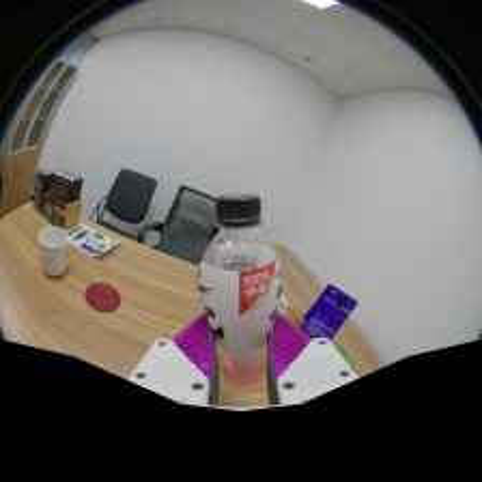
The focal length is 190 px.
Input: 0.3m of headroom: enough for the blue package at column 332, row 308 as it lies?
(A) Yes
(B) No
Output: (A) Yes
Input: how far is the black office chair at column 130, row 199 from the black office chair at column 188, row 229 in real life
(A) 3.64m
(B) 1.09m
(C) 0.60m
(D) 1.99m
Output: (C) 0.60m
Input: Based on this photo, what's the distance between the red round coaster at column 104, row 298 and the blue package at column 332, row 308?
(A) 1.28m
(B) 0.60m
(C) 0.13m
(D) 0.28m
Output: (B) 0.60m
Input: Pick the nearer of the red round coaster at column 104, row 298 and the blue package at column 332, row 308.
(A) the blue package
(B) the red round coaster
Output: (B) the red round coaster
